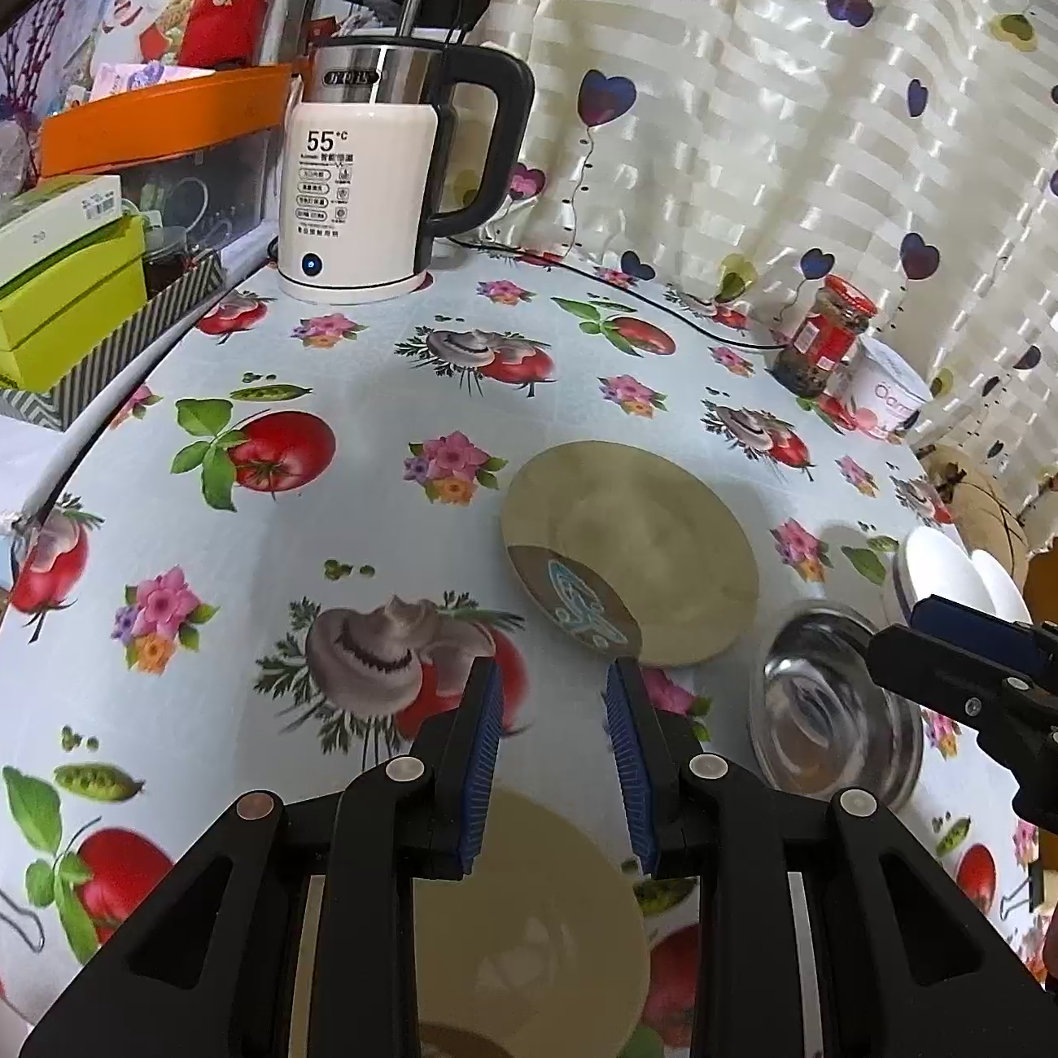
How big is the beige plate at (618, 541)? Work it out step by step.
Actual size ≈ 14.6 cm
Edges: (535, 457), (725, 648)
Size in pixels = √((725 − 535)² + (648 − 457)²) = 269 px
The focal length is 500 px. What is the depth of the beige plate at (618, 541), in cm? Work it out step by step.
Depth = focal length × actual size ÷ size in pixels = 500 × 14.6 ÷ 269 = 27.1 cm
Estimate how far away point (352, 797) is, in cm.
7.0
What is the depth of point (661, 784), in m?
0.07
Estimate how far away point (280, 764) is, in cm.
16.8
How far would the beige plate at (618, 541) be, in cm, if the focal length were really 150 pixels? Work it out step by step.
Depth = focal length × actual size ÷ size in pixels = 150 × 14.6 ÷ 269 = 8.1 cm
